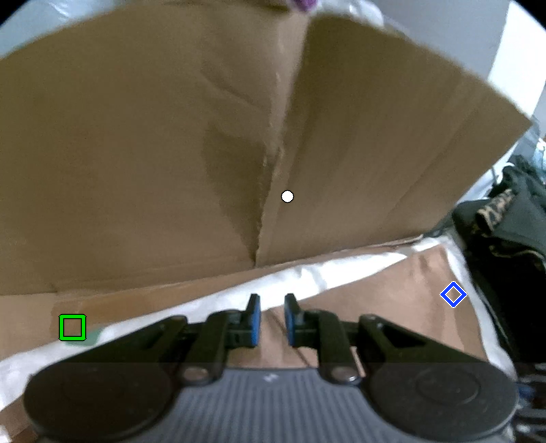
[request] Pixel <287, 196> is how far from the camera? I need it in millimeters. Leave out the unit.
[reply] 156
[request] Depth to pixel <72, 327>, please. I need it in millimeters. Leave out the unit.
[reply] 159
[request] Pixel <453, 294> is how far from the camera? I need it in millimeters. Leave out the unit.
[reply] 206
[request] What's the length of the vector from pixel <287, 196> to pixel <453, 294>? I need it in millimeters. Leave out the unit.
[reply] 202
